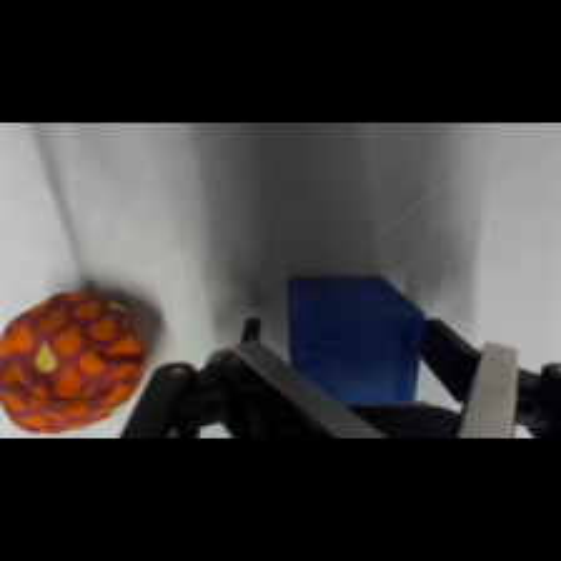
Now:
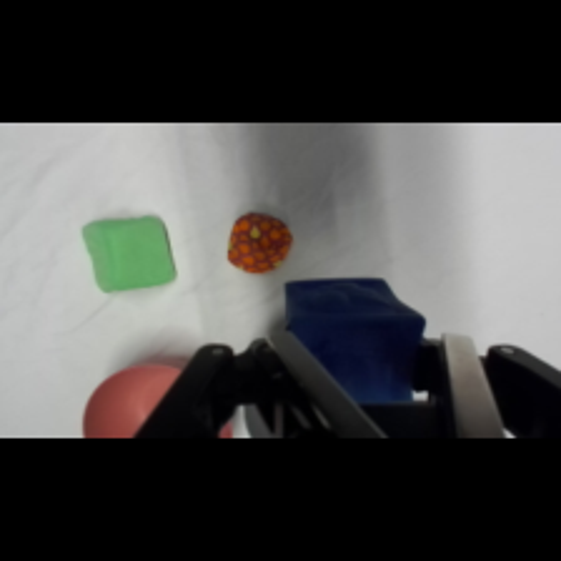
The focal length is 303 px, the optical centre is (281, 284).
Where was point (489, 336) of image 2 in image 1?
out of view
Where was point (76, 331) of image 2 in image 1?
out of view
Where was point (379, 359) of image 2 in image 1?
moved
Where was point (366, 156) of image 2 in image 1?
[324, 167]
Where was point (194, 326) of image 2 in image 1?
out of view
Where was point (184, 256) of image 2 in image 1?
out of view
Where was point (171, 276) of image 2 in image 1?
out of view
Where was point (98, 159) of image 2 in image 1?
out of view
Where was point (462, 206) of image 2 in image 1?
[519, 278]
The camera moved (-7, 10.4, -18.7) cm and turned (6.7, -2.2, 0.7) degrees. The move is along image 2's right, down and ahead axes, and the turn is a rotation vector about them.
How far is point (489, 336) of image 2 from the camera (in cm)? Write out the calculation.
In image 1: out of view, so can't triangulate
Depth ≈ 37.4 cm
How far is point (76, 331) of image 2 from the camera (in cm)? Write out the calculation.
In image 1: out of view, so can't triangulate
Depth ≈ 38.9 cm
